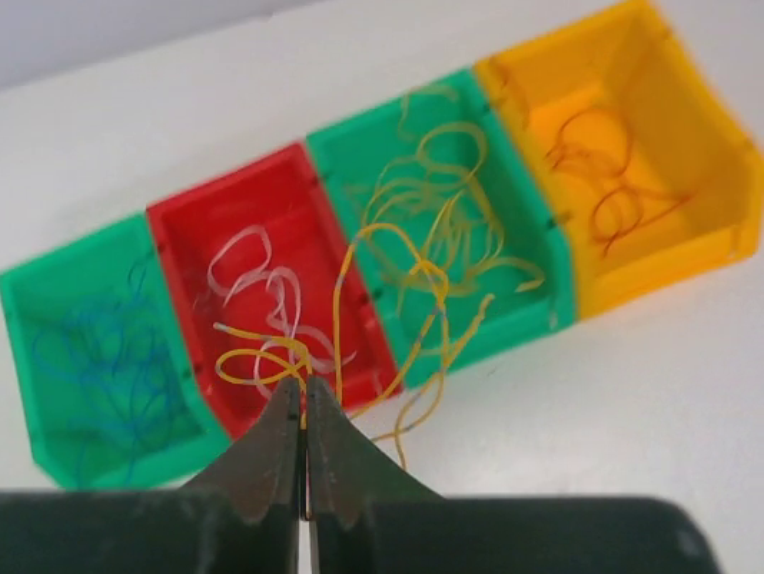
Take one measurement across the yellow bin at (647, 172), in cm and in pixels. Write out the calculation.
Actual size ≈ 18.3 cm
Opposite edges: (578, 22), (686, 275)
Size in the image = √((686 − 578)² + (275 − 22)²) = 275 px
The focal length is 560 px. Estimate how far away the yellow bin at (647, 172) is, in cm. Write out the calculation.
Distance = focal length × actual size ÷ size in the image = 560 × 18.3 ÷ 275 = 37.3 cm
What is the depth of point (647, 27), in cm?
37.2
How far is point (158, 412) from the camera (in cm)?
43.2
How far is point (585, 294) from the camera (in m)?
0.351
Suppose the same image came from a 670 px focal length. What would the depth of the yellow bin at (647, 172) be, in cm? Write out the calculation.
Distance = focal length × actual size ÷ size in the image = 670 × 18.3 ÷ 275 = 44.6 cm
